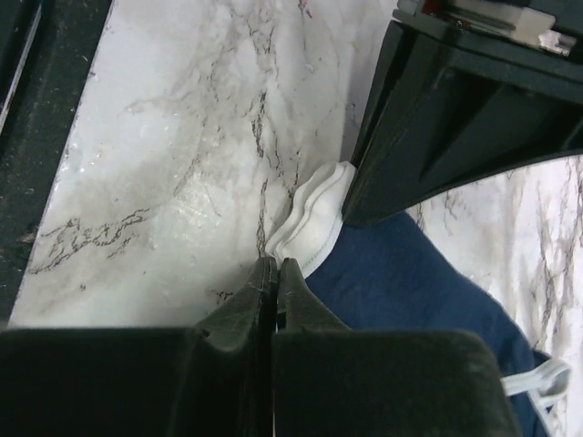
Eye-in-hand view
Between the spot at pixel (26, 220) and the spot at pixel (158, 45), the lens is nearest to the spot at pixel (26, 220).
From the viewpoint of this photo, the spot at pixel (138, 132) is 13.6 centimetres away.
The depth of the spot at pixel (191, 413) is 3.9 centimetres.
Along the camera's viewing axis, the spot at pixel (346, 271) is 16.4 centimetres out.
